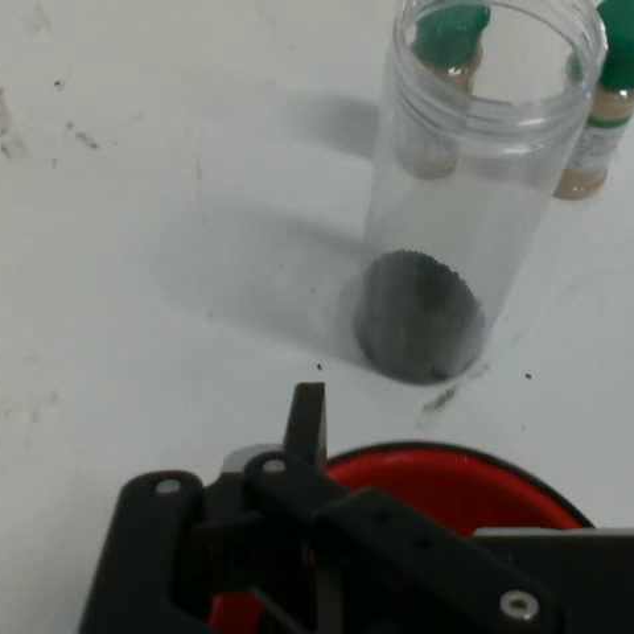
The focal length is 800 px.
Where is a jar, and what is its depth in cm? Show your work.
Location: (448, 231)
Opposite edges: (374, 172), (548, 199)
Size in pixels = √((548 − 374)² + (199 − 172)²) = 176 px
Actual size ≈ 6.1 cm
Depth = focal length × actual size / size in pixels = 800 × 6.1 / 176 = 27.7 cm
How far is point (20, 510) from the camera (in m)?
0.331
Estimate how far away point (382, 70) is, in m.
0.464
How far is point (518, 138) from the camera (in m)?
0.236
